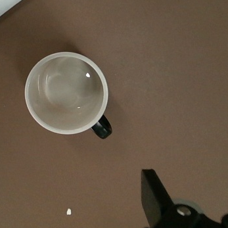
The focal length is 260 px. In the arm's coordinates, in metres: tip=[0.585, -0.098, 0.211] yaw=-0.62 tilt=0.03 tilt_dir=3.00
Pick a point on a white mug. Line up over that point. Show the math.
White mug: at (66, 93)
Spot straight below the gripper: (79, 103)
Gap right in the picture ≈ -0.019 m
Gap up in the picture ≈ 0.015 m
Picture right, in the arm's axes = (cos(yaw), sin(yaw)) = (cos(-0.62), sin(-0.62)) = (0.814, -0.581)
Picture up, in the arm's axes = (-sin(yaw), cos(yaw)) = (0.581, 0.814)
Move = gap right × picture right + gap up × picture up = -0.019 × (0.814, -0.581) + 0.015 × (0.581, 0.814) = (-0.007, 0.023) m
Goal = tip + move = (0.585, -0.098) + (-0.007, 0.023) = (0.578, -0.075) m
Distance to move = √((-0.007)² + 0.023²) = 0.024 m
Lined up already (within 0.02 m)? 0.024 ≥ 0.02, so no
